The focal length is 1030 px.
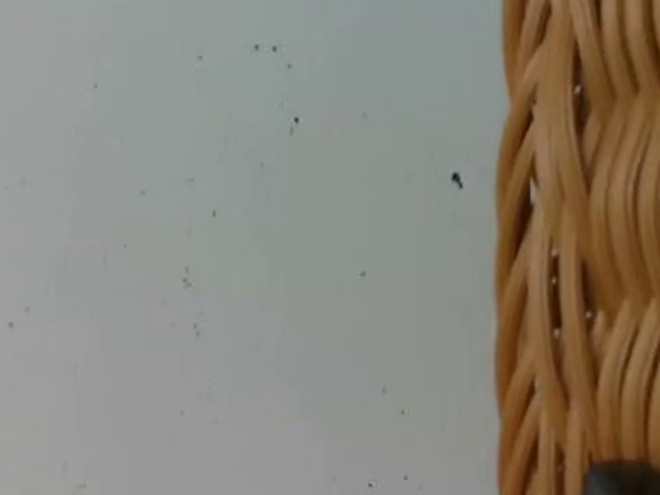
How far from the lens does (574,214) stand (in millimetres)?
126

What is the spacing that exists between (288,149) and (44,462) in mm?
83

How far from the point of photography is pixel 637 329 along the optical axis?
0.382ft

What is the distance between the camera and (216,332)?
8.76 inches

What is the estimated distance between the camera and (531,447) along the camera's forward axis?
144 millimetres

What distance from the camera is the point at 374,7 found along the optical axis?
229 mm

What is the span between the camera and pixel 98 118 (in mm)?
218

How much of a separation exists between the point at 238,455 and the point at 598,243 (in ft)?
0.404

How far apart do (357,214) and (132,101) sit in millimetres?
55

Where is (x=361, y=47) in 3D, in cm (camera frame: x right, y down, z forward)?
(0.7, -4.4, 22.9)

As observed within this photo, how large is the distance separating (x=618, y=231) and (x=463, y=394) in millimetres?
127

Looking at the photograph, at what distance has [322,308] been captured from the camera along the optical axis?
0.228m

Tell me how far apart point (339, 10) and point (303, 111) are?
0.024 metres

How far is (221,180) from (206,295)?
0.025 metres

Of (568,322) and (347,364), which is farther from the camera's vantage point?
(347,364)

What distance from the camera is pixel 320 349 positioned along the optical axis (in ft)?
0.752

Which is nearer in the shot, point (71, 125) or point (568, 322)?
point (568, 322)

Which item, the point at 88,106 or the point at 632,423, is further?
the point at 88,106

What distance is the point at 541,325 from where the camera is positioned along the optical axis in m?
0.135

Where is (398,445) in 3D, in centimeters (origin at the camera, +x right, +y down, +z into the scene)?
(1.5, 4.5, 23.5)

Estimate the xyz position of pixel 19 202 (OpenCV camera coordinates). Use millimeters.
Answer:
(-64, -9, 211)
